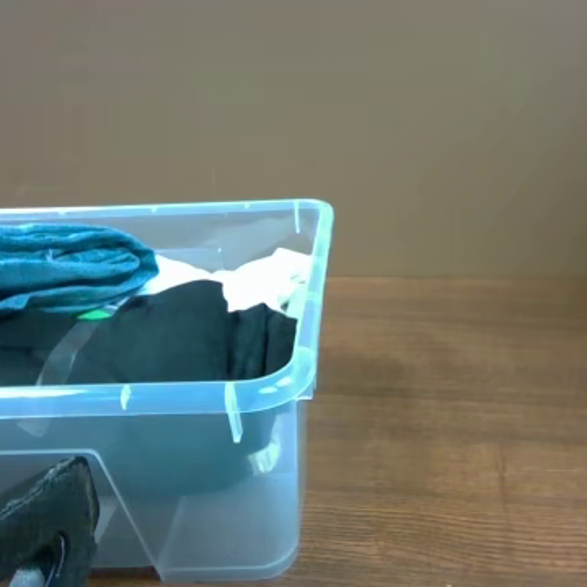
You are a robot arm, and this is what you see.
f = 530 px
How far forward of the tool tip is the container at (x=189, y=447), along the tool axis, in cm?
10.7 centimeters
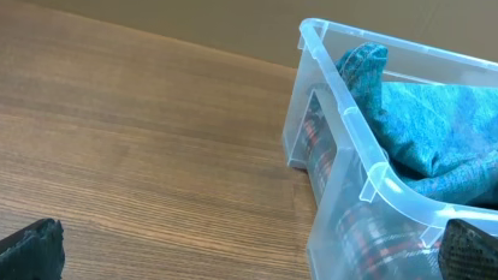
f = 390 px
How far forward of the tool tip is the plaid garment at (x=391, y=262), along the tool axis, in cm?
8.4 centimeters
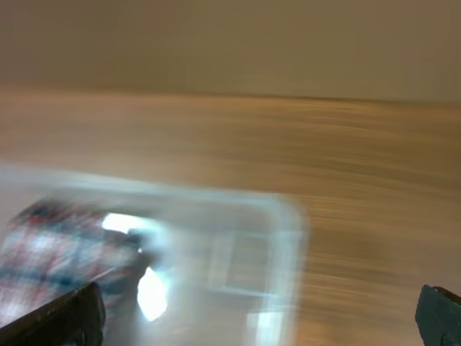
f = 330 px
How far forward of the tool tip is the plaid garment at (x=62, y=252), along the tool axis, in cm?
26.7 centimeters
